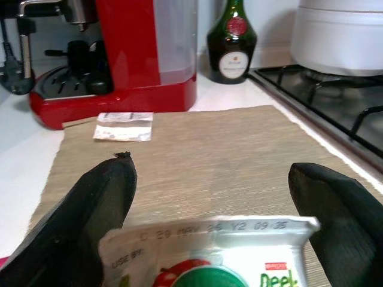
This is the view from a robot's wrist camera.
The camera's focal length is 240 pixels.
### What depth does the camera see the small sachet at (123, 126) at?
32.5 cm

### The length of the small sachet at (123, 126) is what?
7.4 cm

